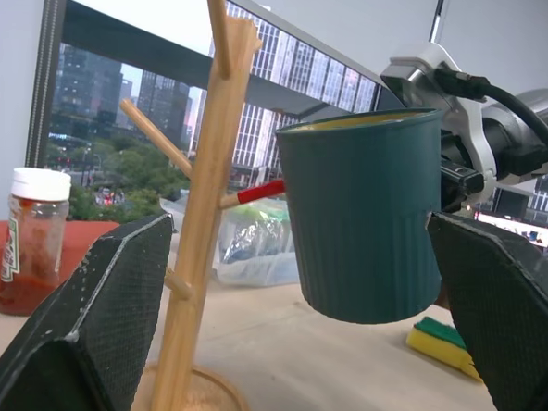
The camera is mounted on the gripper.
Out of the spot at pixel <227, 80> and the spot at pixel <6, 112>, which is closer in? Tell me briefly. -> the spot at pixel <227, 80>
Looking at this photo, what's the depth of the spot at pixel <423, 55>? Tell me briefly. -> Roughly 21.2 centimeters.
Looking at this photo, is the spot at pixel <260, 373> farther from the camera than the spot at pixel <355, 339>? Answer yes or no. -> No.
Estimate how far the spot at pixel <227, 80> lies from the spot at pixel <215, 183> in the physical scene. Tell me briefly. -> 6.3 centimeters or so.
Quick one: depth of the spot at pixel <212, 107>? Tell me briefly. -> Looks like 22.2 centimeters.
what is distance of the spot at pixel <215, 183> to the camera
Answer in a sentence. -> I'd say 23.0 centimeters.
